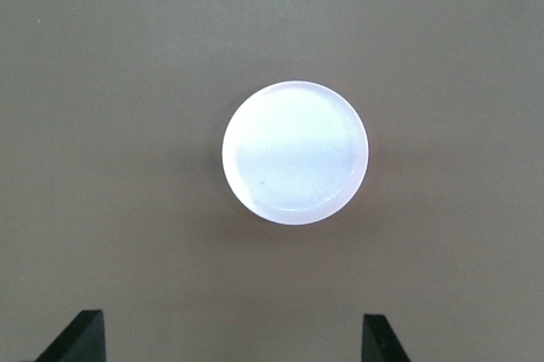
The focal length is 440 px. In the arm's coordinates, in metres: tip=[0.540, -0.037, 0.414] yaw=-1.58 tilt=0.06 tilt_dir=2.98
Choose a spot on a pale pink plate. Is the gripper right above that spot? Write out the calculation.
Pale pink plate: pixel (294, 153)
Spot straight below the gripper: (257, 156)
Error right in the image ≈ 0.048 m
Error up in the image ≈ 0.002 m
Image right, in the arm's axes = (cos(yaw), sin(yaw)) = (cos(-1.58), sin(-1.58)) = (-0.009, -1.000)
Image up, in the arm's axes = (-sin(yaw), cos(yaw)) = (1.000, -0.009)
Move = error right * image right + error up * image up = 0.048 * (-0.009, -1.000) + 0.002 * (1.000, -0.009) = (0.002, -0.048) m
New position = tip + move = (0.540, -0.037) + (0.002, -0.048) = (0.542, -0.085) m
Distance to move = sqrt(0.002^2 + (-0.048)^2) = 0.048 m
Lined up (within 0.02 m)? 0.048 >= 0.02, so no
